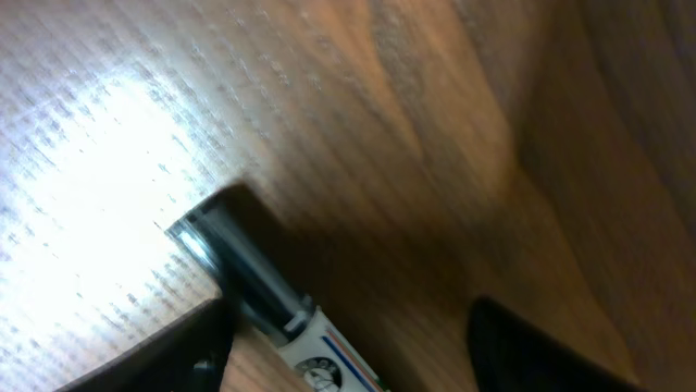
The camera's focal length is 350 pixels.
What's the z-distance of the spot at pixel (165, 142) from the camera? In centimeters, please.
It's 8.4 centimeters away.
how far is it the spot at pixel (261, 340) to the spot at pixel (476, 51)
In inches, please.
My estimate is 3.7 inches.
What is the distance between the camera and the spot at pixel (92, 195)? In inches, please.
Roughly 3.4 inches.
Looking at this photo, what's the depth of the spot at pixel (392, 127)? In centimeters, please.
Looks like 8.6 centimeters.
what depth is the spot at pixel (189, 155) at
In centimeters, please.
Roughly 8.5 centimeters.
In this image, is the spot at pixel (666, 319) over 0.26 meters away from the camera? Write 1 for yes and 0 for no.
0
